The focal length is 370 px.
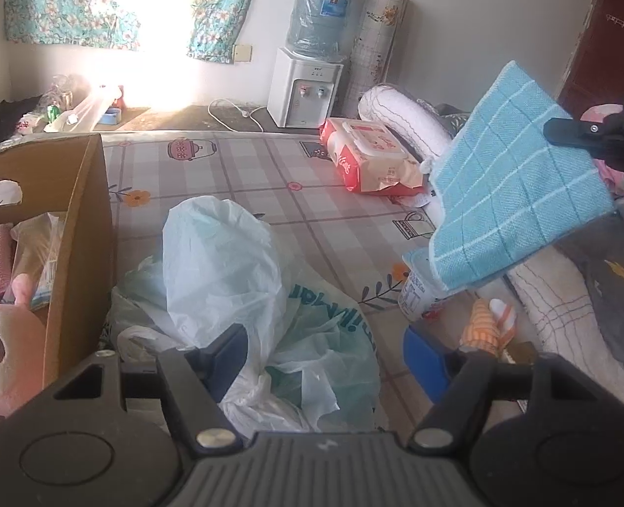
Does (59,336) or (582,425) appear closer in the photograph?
(582,425)

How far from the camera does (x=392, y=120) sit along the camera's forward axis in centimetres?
60.5

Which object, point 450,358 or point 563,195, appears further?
point 563,195

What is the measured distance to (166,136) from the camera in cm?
54.9

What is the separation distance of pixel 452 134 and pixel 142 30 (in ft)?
5.27

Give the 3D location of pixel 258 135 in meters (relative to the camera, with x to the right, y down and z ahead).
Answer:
(-0.093, -0.203, 0.610)

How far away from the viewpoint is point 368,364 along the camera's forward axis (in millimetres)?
232

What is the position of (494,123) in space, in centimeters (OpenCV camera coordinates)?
(15.1, -10.8, 26.6)

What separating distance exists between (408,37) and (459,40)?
14.45 inches

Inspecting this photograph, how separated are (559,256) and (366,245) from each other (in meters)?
0.25

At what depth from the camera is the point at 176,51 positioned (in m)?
1.53

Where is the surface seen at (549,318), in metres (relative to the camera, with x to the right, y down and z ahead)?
(0.257, 0.073, 0.337)

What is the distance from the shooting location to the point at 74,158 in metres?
0.31

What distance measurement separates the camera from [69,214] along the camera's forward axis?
22.1 cm

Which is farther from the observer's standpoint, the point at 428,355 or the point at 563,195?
the point at 563,195

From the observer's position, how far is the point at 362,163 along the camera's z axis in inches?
19.06

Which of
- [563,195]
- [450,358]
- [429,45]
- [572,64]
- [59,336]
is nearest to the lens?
[450,358]

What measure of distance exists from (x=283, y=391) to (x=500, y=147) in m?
0.24

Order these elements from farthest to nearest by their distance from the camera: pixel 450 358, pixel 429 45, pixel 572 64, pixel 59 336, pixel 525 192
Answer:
pixel 572 64 > pixel 429 45 > pixel 525 192 > pixel 59 336 > pixel 450 358

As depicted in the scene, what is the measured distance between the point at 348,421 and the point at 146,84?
6.209 feet

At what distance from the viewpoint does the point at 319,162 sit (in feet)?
1.88

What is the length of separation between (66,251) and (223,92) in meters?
1.81

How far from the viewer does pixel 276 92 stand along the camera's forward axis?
1.73 meters
